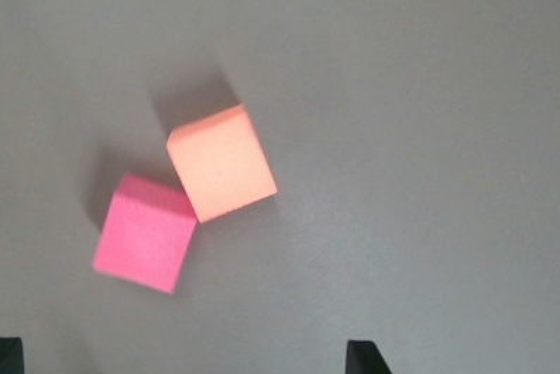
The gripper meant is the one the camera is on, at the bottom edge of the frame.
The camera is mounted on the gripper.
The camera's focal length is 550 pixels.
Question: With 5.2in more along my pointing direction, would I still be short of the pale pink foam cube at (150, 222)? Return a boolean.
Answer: True

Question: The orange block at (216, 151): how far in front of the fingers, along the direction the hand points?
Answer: 22.2cm.

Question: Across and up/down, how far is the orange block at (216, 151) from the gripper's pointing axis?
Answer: Right 0.8cm, then up 5.2cm.

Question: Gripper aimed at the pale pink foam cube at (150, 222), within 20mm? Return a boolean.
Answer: False

